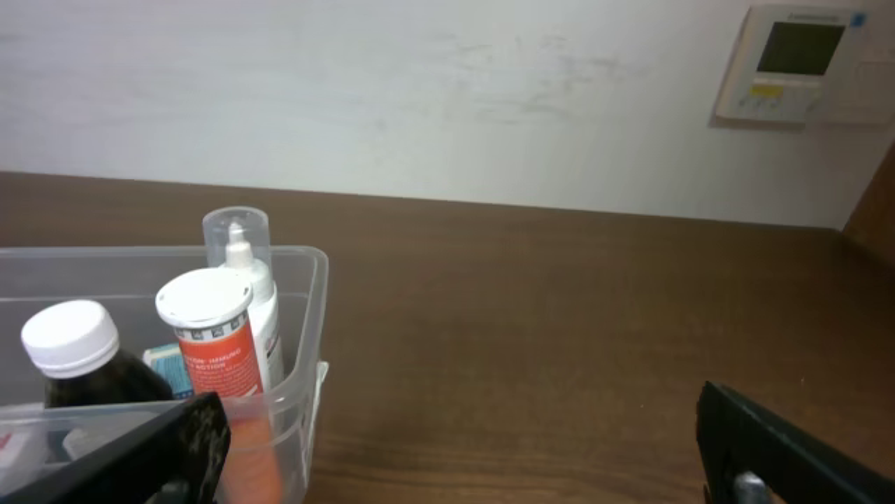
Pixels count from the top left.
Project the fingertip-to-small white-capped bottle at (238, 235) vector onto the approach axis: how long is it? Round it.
0.13 m forward.
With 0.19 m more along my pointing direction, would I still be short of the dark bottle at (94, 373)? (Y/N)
N
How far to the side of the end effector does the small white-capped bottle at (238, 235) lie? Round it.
Maybe 0.10 m left.
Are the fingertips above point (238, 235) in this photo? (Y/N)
N.
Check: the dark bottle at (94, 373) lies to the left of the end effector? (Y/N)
Y
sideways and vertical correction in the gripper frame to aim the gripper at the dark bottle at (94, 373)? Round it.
Move the gripper 0.15 m left and 0.06 m down.
